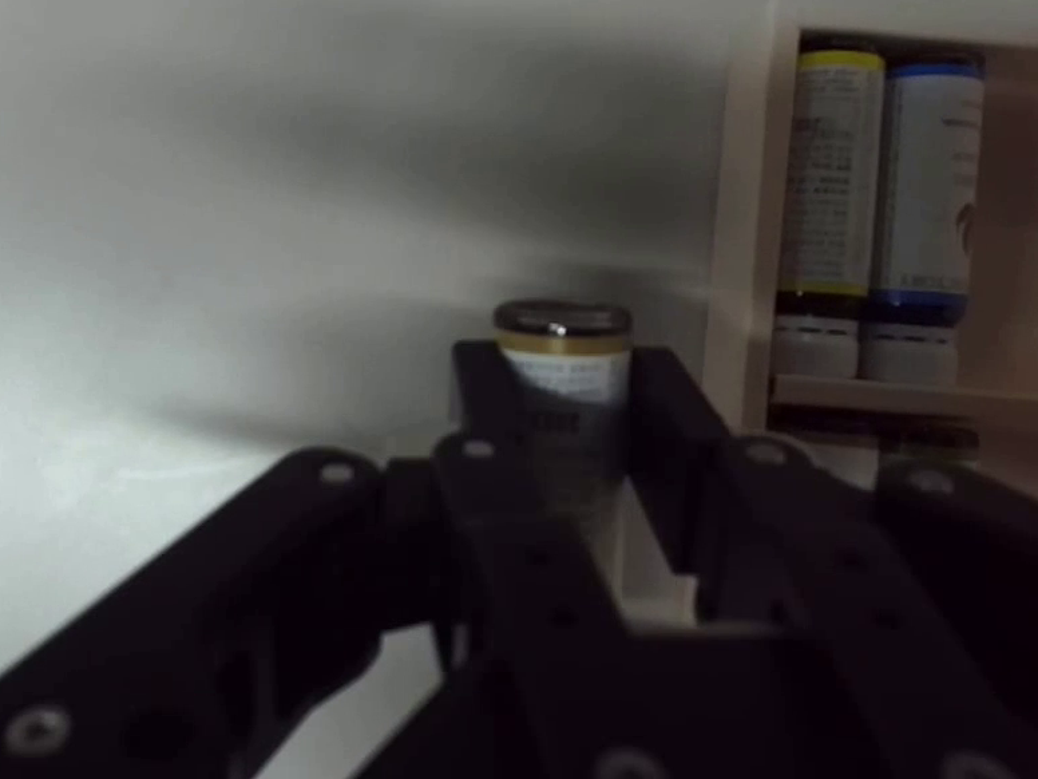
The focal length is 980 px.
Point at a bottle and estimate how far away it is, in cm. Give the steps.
Position in the image: (918, 295)
Edge pixels: (907, 381), (940, 55)
Size in the image = √((940 − 907)² + (381 − 55)²) = 328 px
Physical size ≈ 7.5 cm
Depth = focal length × physical size ÷ size in the image = 980 × 7.5 ÷ 328 = 22.4 cm
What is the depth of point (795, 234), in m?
0.224
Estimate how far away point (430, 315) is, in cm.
24.4
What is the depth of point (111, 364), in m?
0.240
